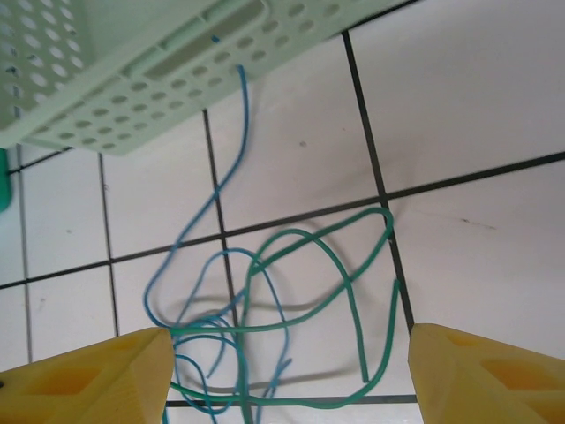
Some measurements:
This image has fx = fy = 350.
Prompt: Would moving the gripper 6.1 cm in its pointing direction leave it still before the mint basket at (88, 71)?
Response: yes

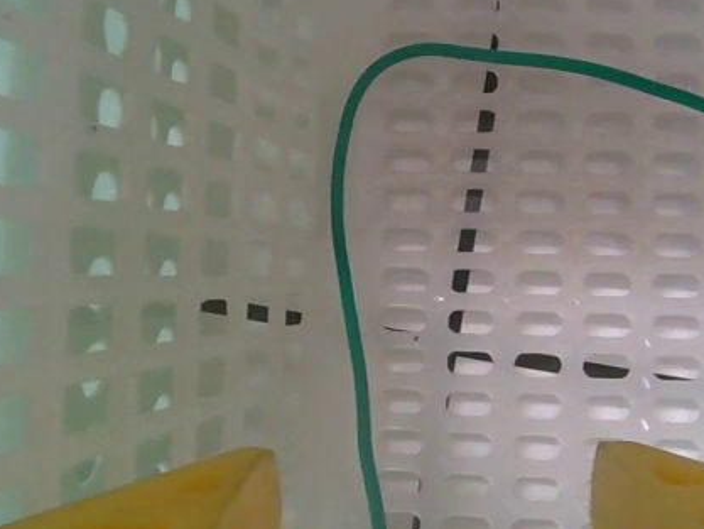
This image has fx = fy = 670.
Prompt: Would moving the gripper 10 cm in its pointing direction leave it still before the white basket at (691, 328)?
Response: no

